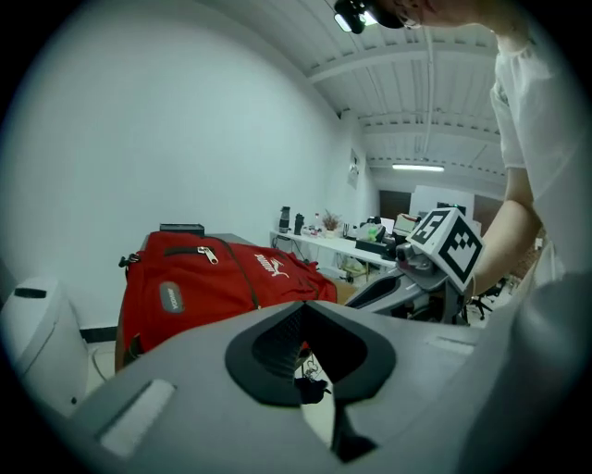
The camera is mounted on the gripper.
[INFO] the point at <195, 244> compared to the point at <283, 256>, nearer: the point at <195, 244>
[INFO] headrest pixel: not found
